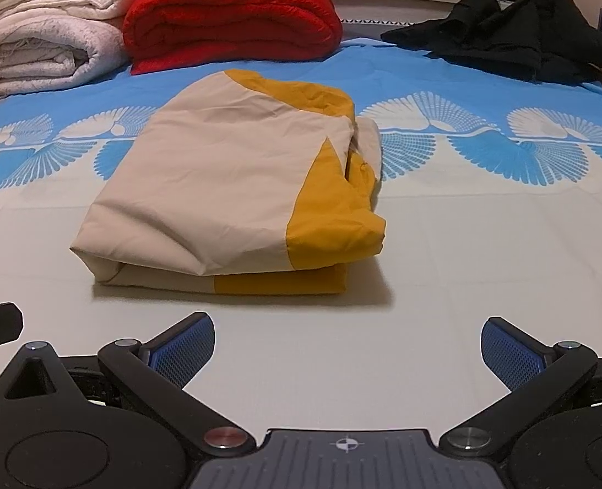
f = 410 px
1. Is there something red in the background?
Yes, red folded bedding
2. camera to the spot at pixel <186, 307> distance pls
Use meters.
approximately 0.383 metres
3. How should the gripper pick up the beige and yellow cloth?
Pinch the folded layers together gently
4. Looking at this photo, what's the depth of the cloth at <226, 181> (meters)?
approximately 0.417 metres
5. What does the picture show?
A gripper faces a folded beige and yellow cloth on a blue and white sheet, with rolled or folded bedding and a black garment behind it.
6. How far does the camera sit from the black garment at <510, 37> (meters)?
approximately 0.928 metres
